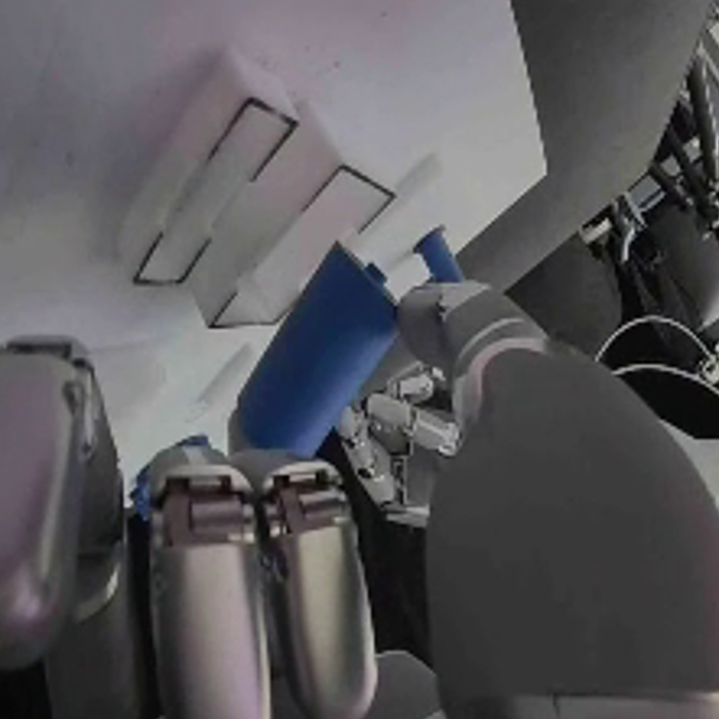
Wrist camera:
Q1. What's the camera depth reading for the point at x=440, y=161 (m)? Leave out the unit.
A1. 0.19

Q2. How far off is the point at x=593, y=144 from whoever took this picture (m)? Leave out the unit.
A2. 0.32

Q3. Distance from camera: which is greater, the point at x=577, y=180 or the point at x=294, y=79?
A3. point at x=577, y=180

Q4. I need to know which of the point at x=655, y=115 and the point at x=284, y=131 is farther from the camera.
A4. point at x=655, y=115

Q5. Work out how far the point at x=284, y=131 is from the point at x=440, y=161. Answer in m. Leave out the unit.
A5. 0.11

